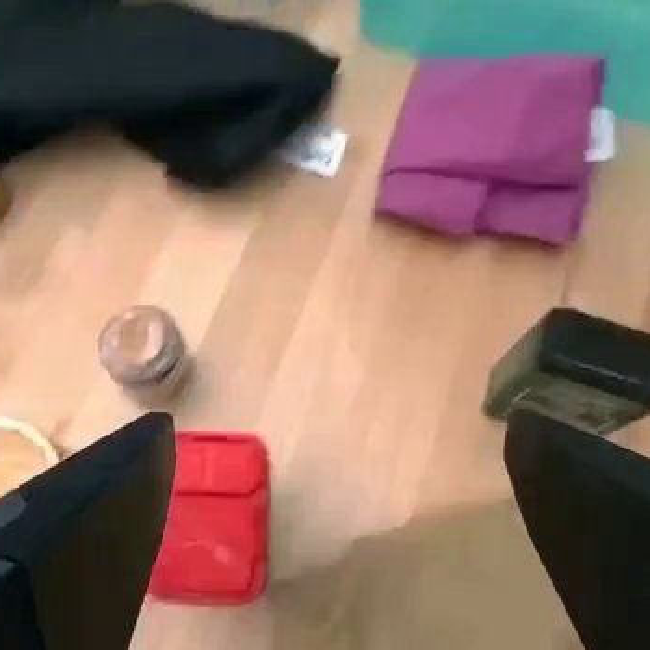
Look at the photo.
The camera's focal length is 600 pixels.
For the fingers to point right at the red box at pixel column 207, row 517, the wrist-cam view says move down.
The remaining forward travel before the fingers are even with the red box at pixel column 207, row 517 is 99 mm.
Seen from the wrist camera, the red box at pixel column 207, row 517 is offset from the fingertips by 37 mm left.
